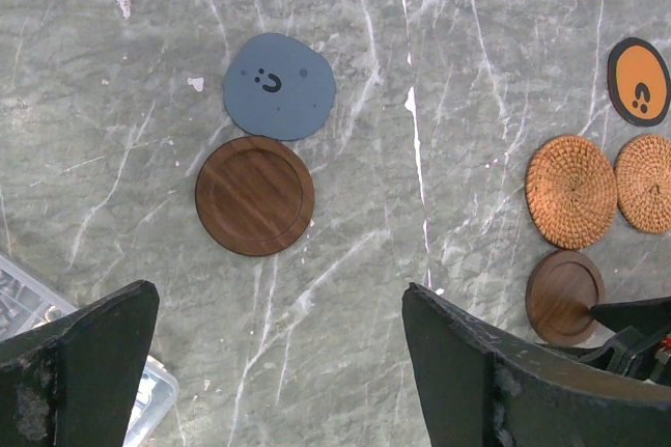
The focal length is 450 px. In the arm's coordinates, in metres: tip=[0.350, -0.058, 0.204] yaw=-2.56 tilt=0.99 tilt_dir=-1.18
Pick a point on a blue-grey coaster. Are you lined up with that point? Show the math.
Blue-grey coaster: pixel (279, 84)
Where the gripper would land if lowered straight down: (214, 278)
Gap right in the image ≈ 0.044 m
Gap up in the image ≈ 0.151 m
Image right, in the arm's axes = (cos(yaw), sin(yaw)) = (cos(-2.56), sin(-2.56)) = (-0.836, -0.549)
Image up, in the arm's axes = (-sin(yaw), cos(yaw)) = (0.549, -0.836)
Move = gap right × image right + gap up × image up = 0.044 × (-0.836, -0.549) + 0.151 × (0.549, -0.836) = (0.046, -0.150) m
Target = tip + move = (0.350, -0.058) + (0.046, -0.150) = (0.396, -0.208) m
Length of the move = √(0.046² + (-0.150)²) = 0.157 m
Lined up (within 0.02 m)? 0.157 ≥ 0.02, so no
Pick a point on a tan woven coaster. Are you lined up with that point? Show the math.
Tan woven coaster: pixel (569, 176)
Where the gripper would land if lowered straight down: (214, 278)
Gap right in the image ≈ 0.327 m
Gap up in the image ≈ 0.099 m
Image right, in the arm's axes = (cos(yaw), sin(yaw)) = (cos(-2.56), sin(-2.56)) = (-0.836, -0.549)
Image up, in the arm's axes = (-sin(yaw), cos(yaw)) = (0.549, -0.836)
Move = gap right × image right + gap up × image up = 0.327 × (-0.836, -0.549) + 0.099 × (0.549, -0.836) = (-0.219, -0.262) m
Target = tip + move = (0.350, -0.058) + (-0.219, -0.262) = (0.131, -0.320) m
Length of the move = √((-0.219)² + (-0.262)²) = 0.341 m
Lined up (within 0.02 m)? 0.341 ≥ 0.02, so no
